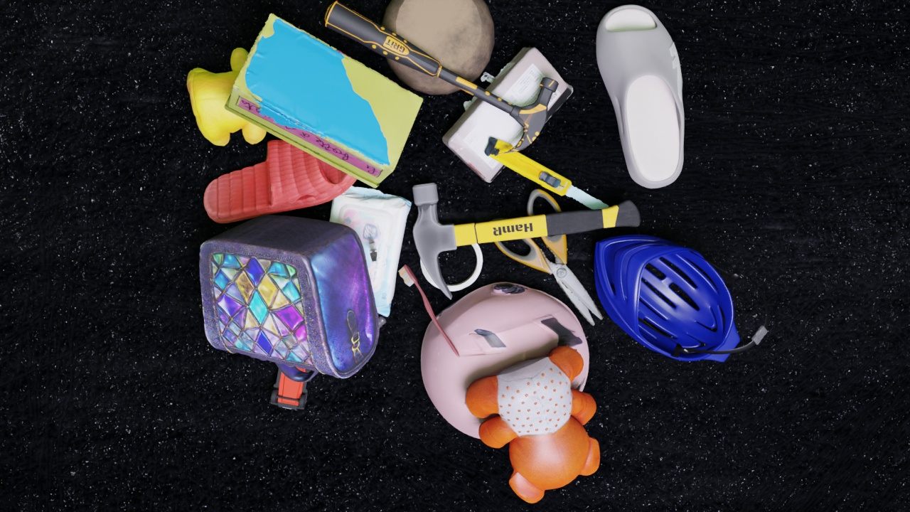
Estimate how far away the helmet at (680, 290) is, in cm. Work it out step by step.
Opposite edges: (605, 239), (726, 359)
True span across the line of sight ≈ 23.3 cm
Span in pixels = √((726 - 605)² + (359 - 239)²) = 170 px
Focal length ≈ 650 px
Depth = focal length × true span / span in pixels = 650 × 23.3 / 170 = 89.1 cm
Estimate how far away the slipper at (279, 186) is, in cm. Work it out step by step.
Opposite edges: (204, 207), (354, 177)
True span across the line of sight ≈ 21.3 cm
Span in pixels = √((354 - 204)² + (207 - 177)²) = 153 px
Depth = focal length × true span / span in pixels = 650 × 21.3 / 153 = 90.5 cm
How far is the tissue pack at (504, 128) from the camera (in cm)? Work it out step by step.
Opposite edges: (551, 64), (462, 161)
True span across the line of sight ≈ 18.8 cm
Span in pixels = √((551 - 462)² + (161 - 64)²) = 132 px
Depth = focal length × true span / span in pixels = 650 × 18.8 / 132 = 92.6 cm
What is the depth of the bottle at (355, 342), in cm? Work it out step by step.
Opposite edges: (348, 309), (348, 377)
True span across the line of sight ≈ 10.2 cm
Span in pixels = 377 - 309 = 68 px
Depth = focal length × true span / span in pixels = 650 × 10.2 / 68 = 97.5 cm
